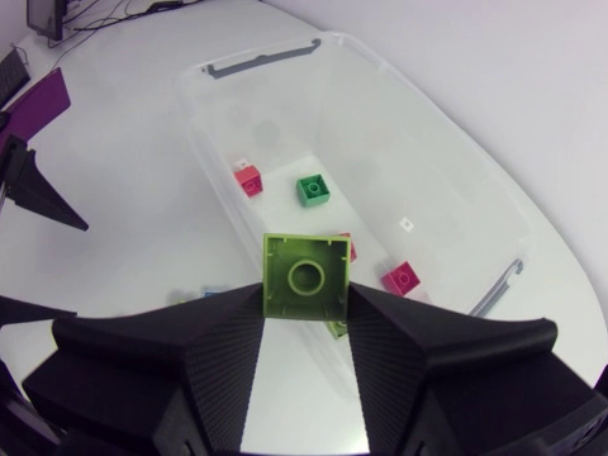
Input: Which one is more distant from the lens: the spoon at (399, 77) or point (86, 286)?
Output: not in the image
Input: Is point (293, 117) at less than 0.7 m from the camera? True or false?
Output: true
Input: Locate the container and estimate the distance from the camera (m).
Output: (447, 165), 0.221 m
Input: need distance point (233, 232) to the lime brick at (304, 275)
Output: 0.249 m
Input: how far away is point (184, 131) from the camera in this shot
Output: 0.392 m
